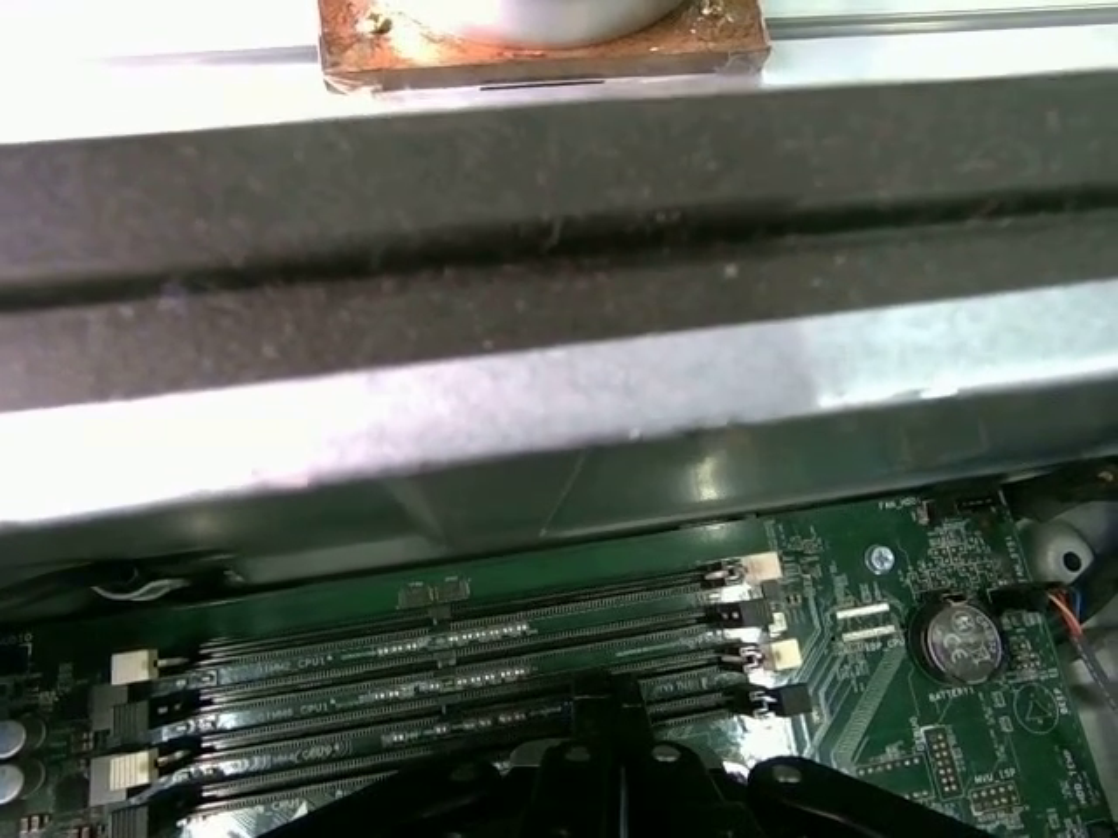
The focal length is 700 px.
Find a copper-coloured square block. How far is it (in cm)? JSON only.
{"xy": [378, 48], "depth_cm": 22.9}
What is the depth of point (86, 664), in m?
0.162
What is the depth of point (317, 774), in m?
0.159
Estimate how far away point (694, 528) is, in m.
0.183
